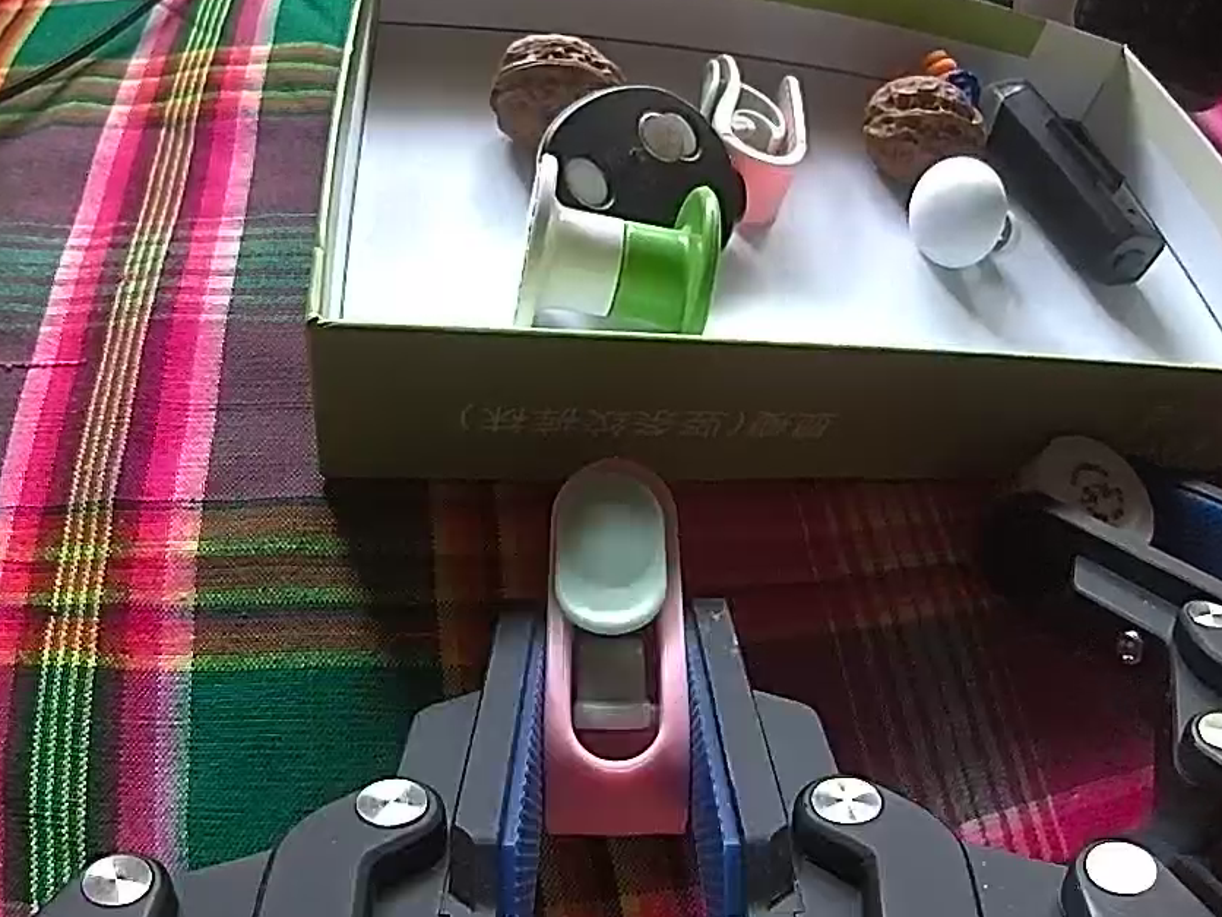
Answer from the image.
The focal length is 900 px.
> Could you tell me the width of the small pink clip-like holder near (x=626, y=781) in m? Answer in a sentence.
A grasp on the small pink clip-like holder near (x=626, y=781) requires a jaw opening of about 0.017 m.
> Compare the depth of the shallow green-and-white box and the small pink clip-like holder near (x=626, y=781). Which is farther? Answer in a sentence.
Of the shallow green-and-white box and the small pink clip-like holder near (x=626, y=781), the one with the larger depth is the shallow green-and-white box.
